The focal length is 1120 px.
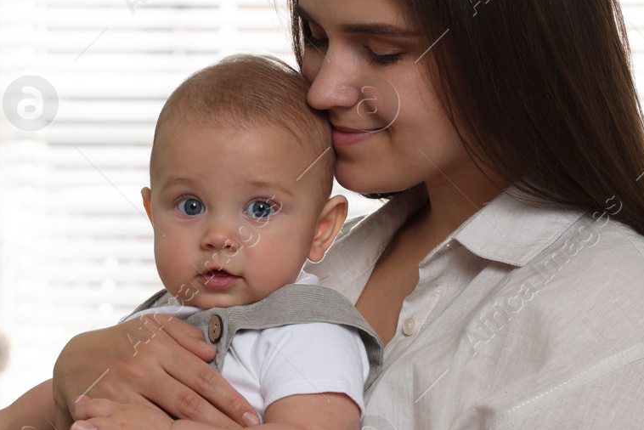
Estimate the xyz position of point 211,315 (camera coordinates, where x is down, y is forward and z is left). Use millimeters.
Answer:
(95, 1048, 104)

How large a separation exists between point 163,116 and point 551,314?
1.35 feet

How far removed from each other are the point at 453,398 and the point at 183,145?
0.34 m

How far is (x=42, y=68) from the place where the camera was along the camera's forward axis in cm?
347

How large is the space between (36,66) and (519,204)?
8.65ft

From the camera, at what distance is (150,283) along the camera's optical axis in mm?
3401

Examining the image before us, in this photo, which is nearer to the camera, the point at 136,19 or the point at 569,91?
the point at 569,91

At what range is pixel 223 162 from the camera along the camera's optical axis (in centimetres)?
105

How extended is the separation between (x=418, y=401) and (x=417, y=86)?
0.30 meters

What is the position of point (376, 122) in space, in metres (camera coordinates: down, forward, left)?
(-0.09, 1.11, -0.05)

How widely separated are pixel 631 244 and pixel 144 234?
2495 millimetres

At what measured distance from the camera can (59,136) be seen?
3.46 meters

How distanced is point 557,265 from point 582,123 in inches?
5.4

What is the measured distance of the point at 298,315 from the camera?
1.01 metres

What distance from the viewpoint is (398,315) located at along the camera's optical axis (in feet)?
3.94

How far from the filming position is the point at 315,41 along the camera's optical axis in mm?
1199

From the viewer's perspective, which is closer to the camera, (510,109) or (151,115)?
(510,109)

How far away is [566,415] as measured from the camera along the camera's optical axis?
91cm

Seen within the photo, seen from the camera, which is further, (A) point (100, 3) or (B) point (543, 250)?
(A) point (100, 3)

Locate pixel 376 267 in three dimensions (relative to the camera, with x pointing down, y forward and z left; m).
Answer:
(0.06, 1.33, -0.06)

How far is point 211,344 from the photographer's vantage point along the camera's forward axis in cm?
104
